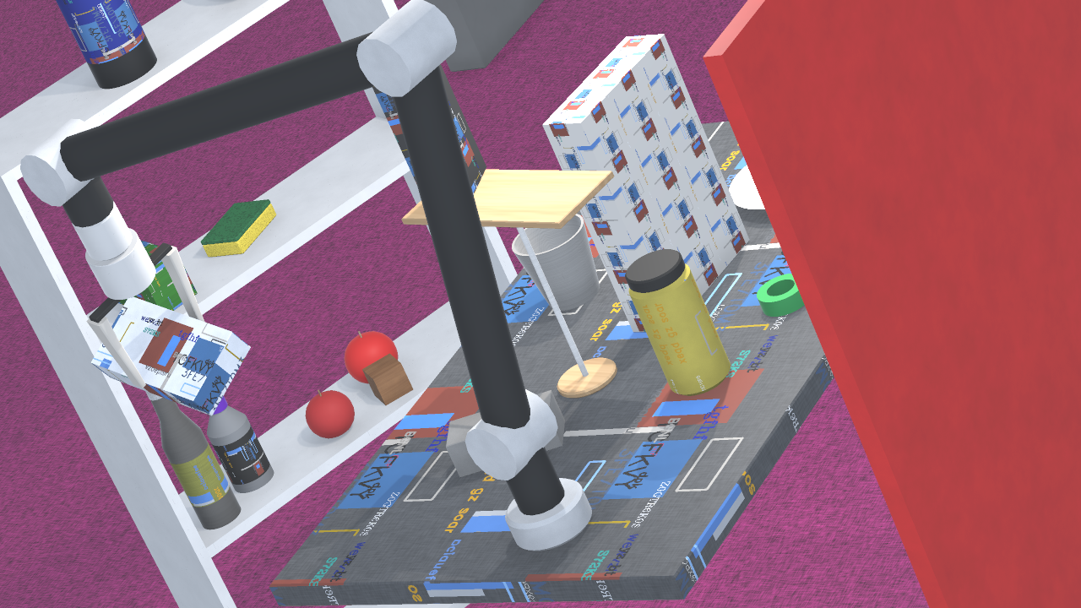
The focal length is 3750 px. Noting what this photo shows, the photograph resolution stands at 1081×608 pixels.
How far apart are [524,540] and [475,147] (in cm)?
47.1

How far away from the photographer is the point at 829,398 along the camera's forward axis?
561.4 cm

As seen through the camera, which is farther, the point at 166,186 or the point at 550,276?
the point at 166,186

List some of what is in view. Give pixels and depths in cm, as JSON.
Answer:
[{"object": "jar", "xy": [677, 323], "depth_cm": 390.9}]

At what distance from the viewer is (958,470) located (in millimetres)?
3535

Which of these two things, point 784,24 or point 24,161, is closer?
point 784,24

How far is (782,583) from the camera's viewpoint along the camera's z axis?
205.78 inches

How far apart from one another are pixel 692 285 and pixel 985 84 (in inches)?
17.32

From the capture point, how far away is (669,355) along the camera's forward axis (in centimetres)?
393.2

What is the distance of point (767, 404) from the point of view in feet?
12.742

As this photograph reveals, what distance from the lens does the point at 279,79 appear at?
11.857 feet

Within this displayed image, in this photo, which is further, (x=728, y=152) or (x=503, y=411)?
(x=728, y=152)

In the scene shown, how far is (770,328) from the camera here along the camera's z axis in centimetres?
401.8

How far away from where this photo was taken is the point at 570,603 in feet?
17.711

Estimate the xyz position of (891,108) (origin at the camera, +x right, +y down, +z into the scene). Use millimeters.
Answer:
(325, -181, 3472)

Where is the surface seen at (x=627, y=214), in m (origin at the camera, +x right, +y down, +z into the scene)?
(0.094, -0.096, 4.040)

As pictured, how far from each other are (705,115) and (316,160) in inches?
53.35

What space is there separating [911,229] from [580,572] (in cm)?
52.0
